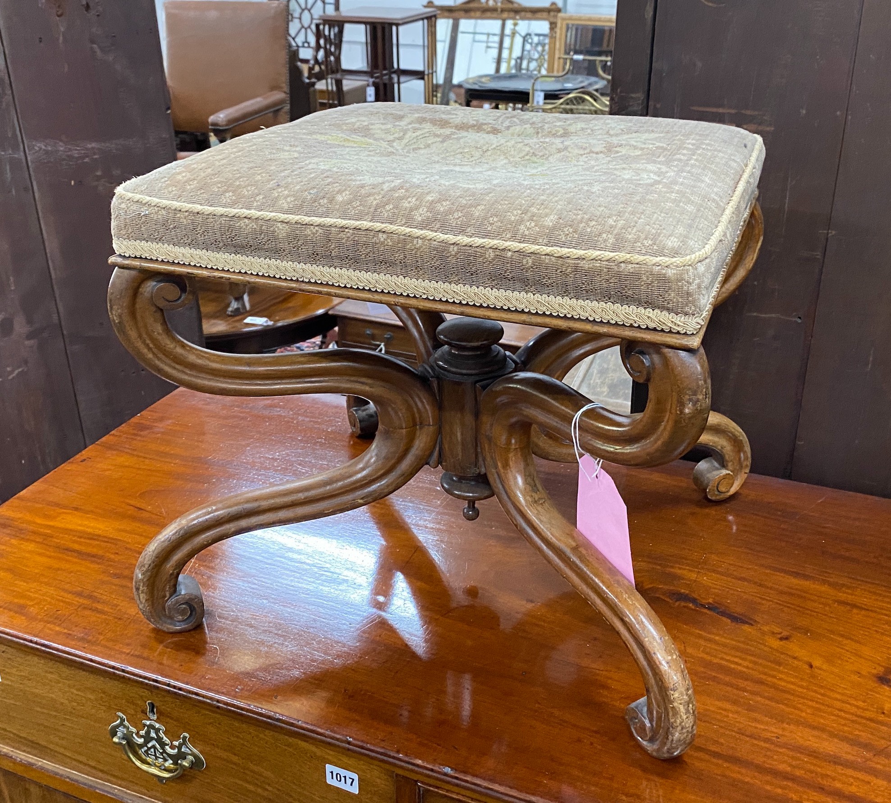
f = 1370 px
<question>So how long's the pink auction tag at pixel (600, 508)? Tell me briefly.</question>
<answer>I'd say 136 millimeters.</answer>
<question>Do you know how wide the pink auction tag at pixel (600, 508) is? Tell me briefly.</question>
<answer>37 millimeters</answer>
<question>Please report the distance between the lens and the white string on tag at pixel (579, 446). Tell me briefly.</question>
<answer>Around 1021 millimeters.</answer>
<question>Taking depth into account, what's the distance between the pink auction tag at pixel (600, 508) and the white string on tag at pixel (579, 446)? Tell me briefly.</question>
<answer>It comes to 59 millimeters.</answer>
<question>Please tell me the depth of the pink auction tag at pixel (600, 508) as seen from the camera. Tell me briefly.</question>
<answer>I'd estimate 1049 millimeters.</answer>
